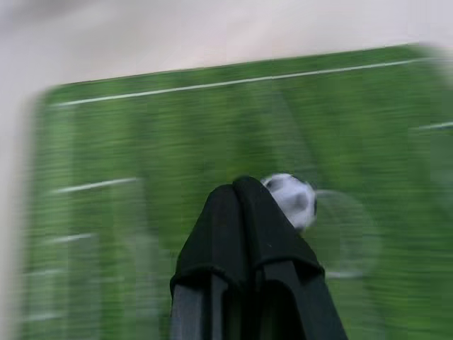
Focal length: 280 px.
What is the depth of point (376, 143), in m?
0.140
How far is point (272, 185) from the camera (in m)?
0.114
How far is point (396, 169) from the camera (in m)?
0.133
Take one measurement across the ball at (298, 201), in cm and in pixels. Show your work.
Actual size ≈ 2.6 cm
Endpoints: (279, 174), (313, 221)
Size in the image = √((313 - 279)² + (221 - 174)²) = 58 px
